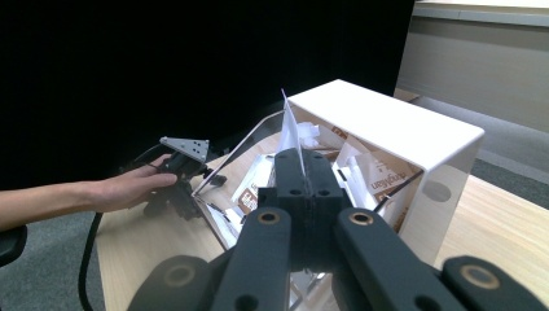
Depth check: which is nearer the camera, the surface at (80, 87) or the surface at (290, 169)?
The surface at (290, 169)
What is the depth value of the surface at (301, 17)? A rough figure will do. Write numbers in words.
Eighty-eight centimetres
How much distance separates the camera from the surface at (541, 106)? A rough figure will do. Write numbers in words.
One hundred twenty-seven centimetres
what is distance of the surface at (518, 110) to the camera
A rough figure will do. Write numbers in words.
One hundred thirty-four centimetres
